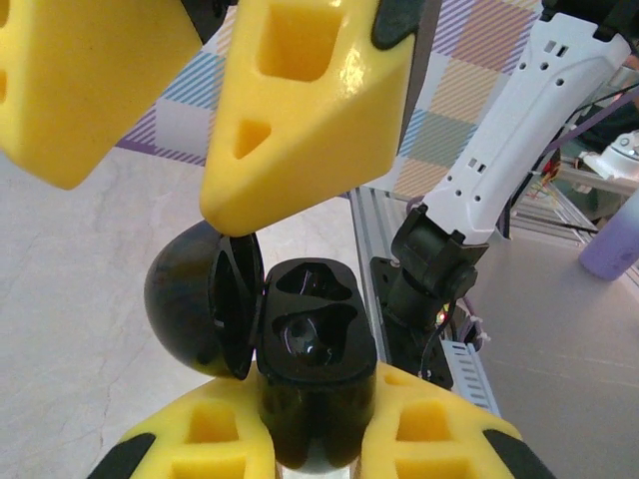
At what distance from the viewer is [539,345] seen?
20.05 inches

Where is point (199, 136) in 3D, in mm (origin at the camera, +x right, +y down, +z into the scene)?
(-198, -181, 677)

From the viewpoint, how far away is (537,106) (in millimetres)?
312

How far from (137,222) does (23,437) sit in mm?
273

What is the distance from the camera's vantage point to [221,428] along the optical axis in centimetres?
6.8

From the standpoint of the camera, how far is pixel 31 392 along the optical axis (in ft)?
1.016

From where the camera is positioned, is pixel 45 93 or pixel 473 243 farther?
pixel 473 243

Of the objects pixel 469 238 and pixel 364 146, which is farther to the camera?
pixel 469 238

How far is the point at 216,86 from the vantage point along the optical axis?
24.69 inches

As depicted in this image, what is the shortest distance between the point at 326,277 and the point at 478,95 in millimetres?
660

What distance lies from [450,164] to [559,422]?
448mm

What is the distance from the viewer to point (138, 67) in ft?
0.291

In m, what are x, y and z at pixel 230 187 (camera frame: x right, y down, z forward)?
(-0.012, -0.008, 0.057)

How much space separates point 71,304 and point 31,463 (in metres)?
0.147

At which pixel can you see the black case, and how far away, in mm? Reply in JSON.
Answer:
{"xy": [313, 329], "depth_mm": 75}

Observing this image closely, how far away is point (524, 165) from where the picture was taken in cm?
33.6

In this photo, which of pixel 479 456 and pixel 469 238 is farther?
pixel 469 238

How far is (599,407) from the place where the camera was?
1.486 ft
